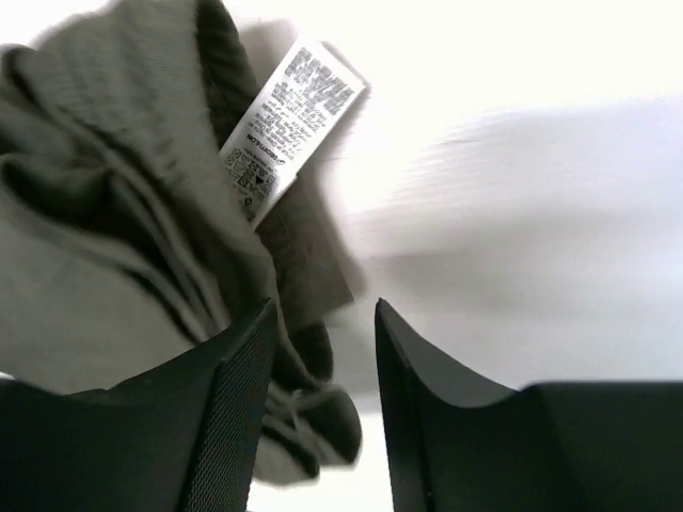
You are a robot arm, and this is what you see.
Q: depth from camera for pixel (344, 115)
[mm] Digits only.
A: 189
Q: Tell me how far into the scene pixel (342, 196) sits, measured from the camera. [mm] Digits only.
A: 207
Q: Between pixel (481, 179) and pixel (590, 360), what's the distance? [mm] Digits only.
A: 107
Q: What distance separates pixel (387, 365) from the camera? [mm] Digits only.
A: 97
